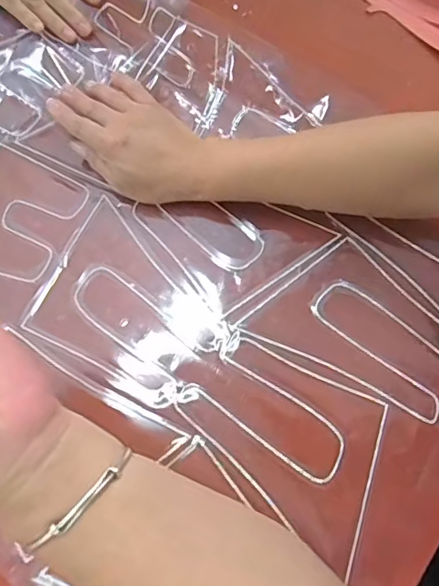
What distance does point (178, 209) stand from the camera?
43.2 cm

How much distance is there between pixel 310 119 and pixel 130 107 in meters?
0.158

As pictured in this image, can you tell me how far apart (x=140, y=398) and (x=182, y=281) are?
9.1cm

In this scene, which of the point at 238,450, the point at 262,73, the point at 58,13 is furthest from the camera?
the point at 58,13

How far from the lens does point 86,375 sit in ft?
1.329

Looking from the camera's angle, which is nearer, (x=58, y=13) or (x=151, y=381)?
(x=151, y=381)

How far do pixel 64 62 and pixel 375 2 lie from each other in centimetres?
33.1

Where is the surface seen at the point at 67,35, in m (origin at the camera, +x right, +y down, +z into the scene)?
(-0.149, -0.253, 0.479)

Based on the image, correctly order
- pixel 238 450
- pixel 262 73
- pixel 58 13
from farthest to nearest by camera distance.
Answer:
pixel 58 13 > pixel 262 73 > pixel 238 450

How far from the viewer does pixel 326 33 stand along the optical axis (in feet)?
1.604

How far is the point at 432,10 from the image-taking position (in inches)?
18.71

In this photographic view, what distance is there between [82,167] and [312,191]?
206 mm

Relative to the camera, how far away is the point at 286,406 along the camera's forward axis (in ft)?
1.280

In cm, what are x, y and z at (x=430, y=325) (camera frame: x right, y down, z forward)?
(17.0, 2.5, 39.7)

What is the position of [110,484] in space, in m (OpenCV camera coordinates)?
(-0.051, 0.090, 0.275)

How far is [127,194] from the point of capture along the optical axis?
43.0 centimetres

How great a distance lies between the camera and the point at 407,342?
1.304 feet

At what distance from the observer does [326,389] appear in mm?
391

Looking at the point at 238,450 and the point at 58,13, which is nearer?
the point at 238,450

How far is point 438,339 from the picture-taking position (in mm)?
394

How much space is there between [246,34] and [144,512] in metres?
0.372

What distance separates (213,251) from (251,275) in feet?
0.122

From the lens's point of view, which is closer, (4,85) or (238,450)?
(238,450)
